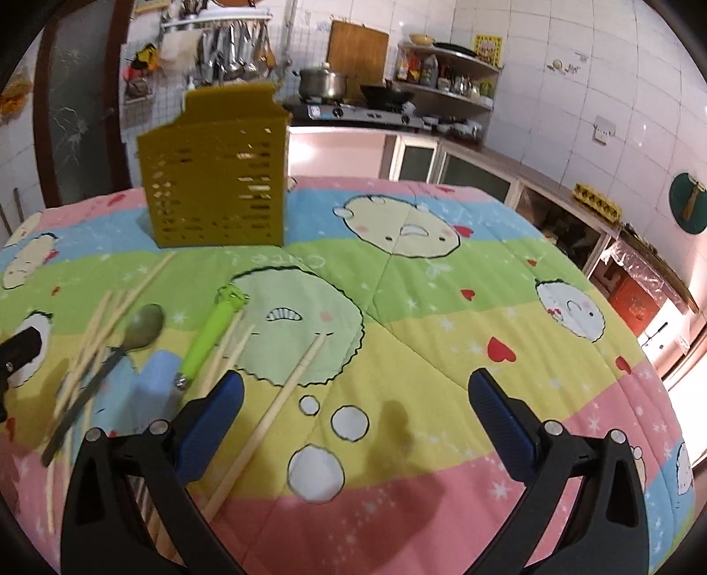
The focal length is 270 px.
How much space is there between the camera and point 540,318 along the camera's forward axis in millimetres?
218

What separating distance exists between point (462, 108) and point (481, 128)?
25.2 centimetres

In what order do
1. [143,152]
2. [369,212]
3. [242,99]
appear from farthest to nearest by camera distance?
[369,212]
[242,99]
[143,152]

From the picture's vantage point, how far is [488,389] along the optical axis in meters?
0.089

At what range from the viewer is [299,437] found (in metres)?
0.133

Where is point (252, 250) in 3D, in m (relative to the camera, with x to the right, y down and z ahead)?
(-0.102, -0.039, 0.256)

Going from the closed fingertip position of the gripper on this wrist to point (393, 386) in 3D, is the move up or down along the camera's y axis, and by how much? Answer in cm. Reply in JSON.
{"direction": "down", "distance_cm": 2.5}

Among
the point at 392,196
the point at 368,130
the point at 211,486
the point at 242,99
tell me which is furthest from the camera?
the point at 368,130

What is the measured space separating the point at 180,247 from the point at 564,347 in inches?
15.80

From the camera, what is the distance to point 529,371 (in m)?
0.175

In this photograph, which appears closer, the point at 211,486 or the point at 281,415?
the point at 211,486

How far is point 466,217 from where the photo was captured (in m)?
0.369

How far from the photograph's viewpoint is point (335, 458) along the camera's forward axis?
0.415 feet

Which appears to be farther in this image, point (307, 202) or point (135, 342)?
point (307, 202)

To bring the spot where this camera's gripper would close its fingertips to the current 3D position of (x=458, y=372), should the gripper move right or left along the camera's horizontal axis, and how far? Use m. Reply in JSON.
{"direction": "right", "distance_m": 0.072}

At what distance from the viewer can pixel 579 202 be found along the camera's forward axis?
37.55 inches

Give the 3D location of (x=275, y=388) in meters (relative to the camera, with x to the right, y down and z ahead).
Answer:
(-0.048, 0.059, 0.153)

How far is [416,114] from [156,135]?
210.4 centimetres

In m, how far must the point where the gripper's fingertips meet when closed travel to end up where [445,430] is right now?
0.074

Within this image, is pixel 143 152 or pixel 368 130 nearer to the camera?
pixel 143 152

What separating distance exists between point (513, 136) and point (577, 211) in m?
0.935

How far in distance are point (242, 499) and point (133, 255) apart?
26.6 cm

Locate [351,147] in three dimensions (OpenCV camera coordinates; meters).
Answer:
(-0.016, -0.697, 1.204)

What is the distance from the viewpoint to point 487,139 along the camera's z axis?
1.627 meters

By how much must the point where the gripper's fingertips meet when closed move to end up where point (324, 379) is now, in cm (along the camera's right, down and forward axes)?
(-2.0, 1.9, 3.4)

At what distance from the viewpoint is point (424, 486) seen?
0.116 metres
